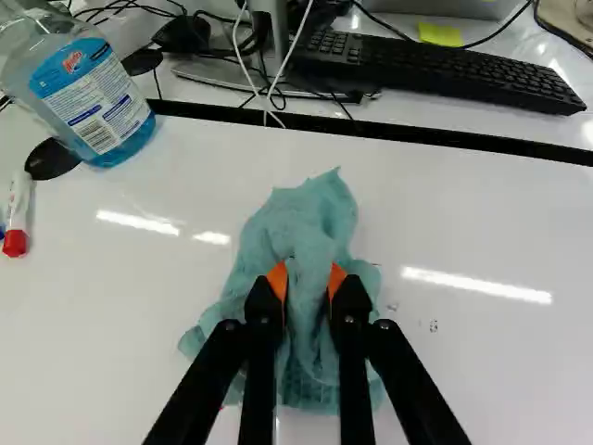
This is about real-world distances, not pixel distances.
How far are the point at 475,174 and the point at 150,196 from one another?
388 mm

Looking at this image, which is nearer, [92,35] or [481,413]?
[481,413]

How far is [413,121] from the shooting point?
12.06 inches

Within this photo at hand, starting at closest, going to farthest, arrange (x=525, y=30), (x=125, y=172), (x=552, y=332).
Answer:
(x=552, y=332) < (x=125, y=172) < (x=525, y=30)

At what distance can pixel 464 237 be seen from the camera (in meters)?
0.231

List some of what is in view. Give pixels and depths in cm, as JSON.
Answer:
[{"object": "keyboard", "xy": [445, 72], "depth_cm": 30.9}, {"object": "green towel", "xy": [306, 209], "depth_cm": 17.0}]

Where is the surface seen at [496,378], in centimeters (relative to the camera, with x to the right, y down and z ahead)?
(15.5, 12.0, 17.4)

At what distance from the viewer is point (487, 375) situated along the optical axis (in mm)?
175

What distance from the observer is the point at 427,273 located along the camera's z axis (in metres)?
0.214

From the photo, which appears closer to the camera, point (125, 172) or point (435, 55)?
point (125, 172)

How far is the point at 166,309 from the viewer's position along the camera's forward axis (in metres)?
0.195

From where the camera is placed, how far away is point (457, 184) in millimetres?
263

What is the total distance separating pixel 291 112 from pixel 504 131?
0.297 meters

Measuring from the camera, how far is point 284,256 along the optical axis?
0.506ft

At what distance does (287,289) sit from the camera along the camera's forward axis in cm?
13.4

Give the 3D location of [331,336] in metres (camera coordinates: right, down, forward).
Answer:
(0.015, 0.060, 0.127)

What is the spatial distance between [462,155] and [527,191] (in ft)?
0.275

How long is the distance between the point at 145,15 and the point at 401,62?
42.9 centimetres
